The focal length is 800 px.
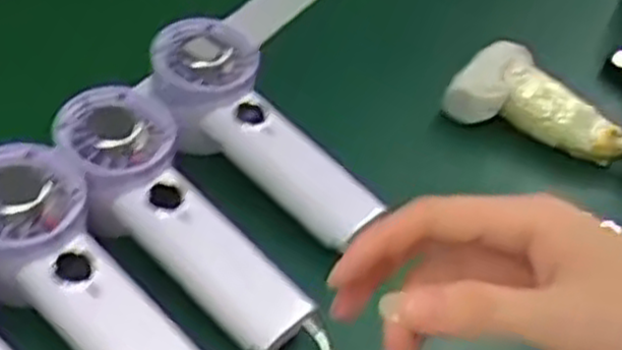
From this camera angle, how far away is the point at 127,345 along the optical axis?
0.377m

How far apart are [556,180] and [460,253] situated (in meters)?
0.265

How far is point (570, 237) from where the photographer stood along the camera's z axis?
30.3 cm

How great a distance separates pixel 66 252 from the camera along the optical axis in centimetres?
38.7

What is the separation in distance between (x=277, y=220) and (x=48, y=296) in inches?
5.62

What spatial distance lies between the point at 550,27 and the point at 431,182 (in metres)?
0.410

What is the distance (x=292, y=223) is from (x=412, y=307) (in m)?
0.187

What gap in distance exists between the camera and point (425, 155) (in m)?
0.580

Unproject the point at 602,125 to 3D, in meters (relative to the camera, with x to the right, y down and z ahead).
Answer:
(0.190, -0.032, 0.538)

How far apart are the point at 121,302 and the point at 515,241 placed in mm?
189

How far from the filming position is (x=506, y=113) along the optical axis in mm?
553

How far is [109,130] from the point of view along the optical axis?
426 mm

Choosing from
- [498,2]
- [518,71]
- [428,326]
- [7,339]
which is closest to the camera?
[428,326]

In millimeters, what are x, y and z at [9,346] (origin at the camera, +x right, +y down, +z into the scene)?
(-139, 79, 361)

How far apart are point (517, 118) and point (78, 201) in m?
0.304

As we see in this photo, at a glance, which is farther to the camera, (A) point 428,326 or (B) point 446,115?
(B) point 446,115

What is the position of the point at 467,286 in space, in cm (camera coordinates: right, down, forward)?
(5.6, 4.0, 29.1)

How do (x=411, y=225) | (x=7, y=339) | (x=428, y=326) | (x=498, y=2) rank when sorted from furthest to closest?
(x=498, y=2), (x=7, y=339), (x=411, y=225), (x=428, y=326)

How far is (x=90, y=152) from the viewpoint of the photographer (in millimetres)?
419

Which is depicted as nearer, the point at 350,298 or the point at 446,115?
the point at 350,298

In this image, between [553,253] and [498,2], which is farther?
[498,2]

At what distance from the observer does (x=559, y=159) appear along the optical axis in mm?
555

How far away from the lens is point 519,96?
0.545m
